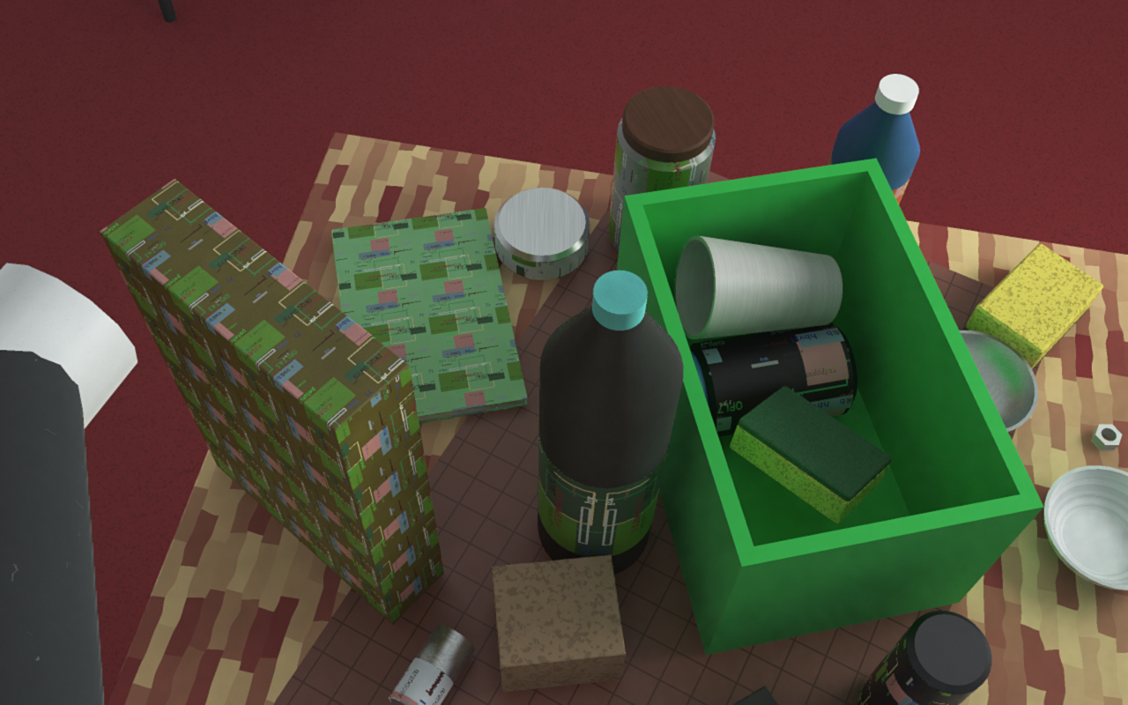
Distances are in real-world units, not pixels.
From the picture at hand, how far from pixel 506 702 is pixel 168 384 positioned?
141.3cm

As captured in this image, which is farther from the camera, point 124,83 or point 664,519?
point 124,83

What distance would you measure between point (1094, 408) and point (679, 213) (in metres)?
0.402

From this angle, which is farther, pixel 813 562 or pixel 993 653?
pixel 993 653

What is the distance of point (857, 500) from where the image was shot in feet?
2.676

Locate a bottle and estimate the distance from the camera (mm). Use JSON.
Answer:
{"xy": [605, 425], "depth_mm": 673}

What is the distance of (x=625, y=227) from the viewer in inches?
34.28

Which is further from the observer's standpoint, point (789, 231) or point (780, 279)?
point (789, 231)

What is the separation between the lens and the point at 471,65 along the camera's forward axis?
98.59 inches

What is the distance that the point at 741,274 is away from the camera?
848 mm

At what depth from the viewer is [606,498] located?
2.466ft

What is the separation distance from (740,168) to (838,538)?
5.696 feet

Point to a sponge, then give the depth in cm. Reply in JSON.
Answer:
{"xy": [810, 453], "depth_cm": 81.8}

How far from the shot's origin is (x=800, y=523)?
0.895m

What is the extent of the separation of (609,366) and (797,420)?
0.801 feet

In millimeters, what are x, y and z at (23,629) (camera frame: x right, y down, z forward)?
(-165, 85, 348)

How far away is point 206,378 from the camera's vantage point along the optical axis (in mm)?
725

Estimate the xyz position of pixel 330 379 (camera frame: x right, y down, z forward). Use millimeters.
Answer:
(-125, 14, 611)

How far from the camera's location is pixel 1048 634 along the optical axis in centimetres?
85.5
